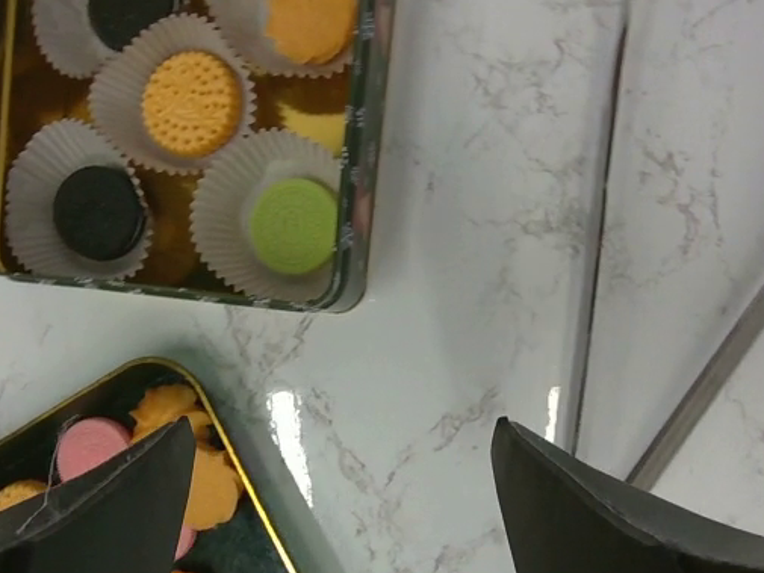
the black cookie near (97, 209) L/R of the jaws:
Left
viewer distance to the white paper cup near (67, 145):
29 centimeters
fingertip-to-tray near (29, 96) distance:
25 centimeters
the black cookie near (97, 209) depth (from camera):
29 centimeters
